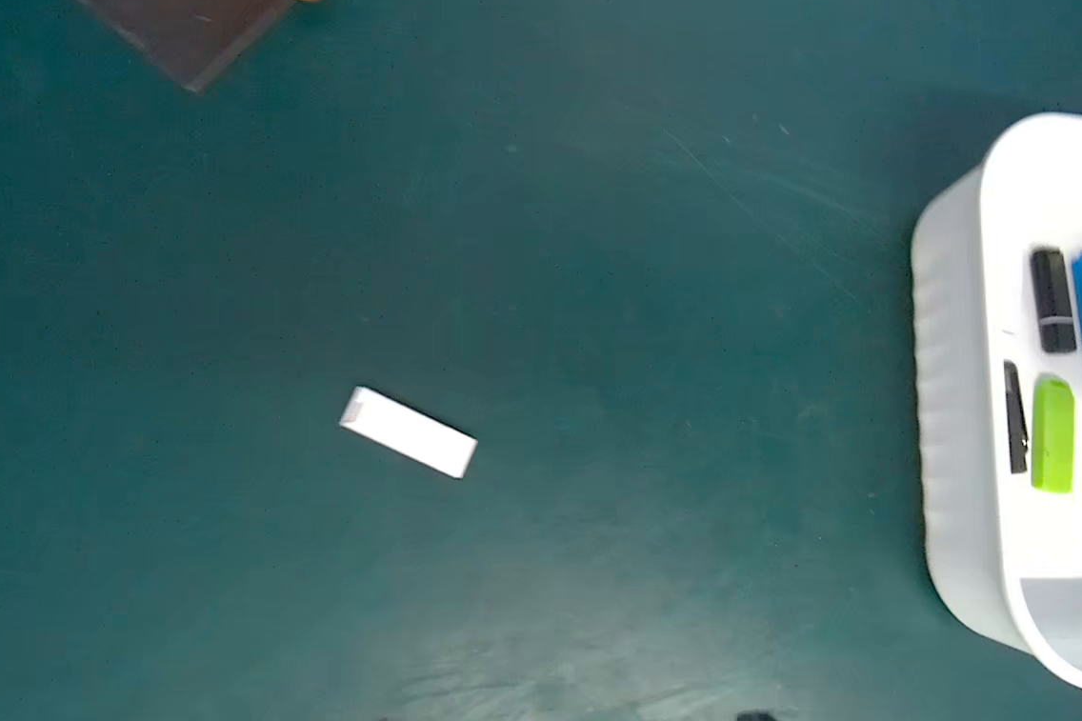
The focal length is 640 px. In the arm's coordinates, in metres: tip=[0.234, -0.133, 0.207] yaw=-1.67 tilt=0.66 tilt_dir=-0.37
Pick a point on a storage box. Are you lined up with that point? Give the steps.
Storage box: pixel (947, 389)
Where the gripper would land if lowered vertically: (487, 536)
Error right in the picture ≈ 0.216 m
Error up in the picture ≈ 0.062 m
Picture right, in the arm's axes = (cos(yaw), sin(yaw)) = (cos(-1.67), sin(-1.67)) = (-0.099, -0.995)
Picture up, in the arm's axes = (-sin(yaw), cos(yaw)) = (0.995, -0.099)
Move = error right × picture right + error up × picture up = 0.216 × (-0.099, -0.995) + 0.062 × (0.995, -0.099) = (0.040, -0.221) m
Target = tip + move = (0.234, -0.133) + (0.040, -0.221) = (0.274, -0.354) m
Length of the move = √(0.040² + (-0.221)²) = 0.225 m
Lined up (within 0.02 m)? 0.225 ≥ 0.02, so no
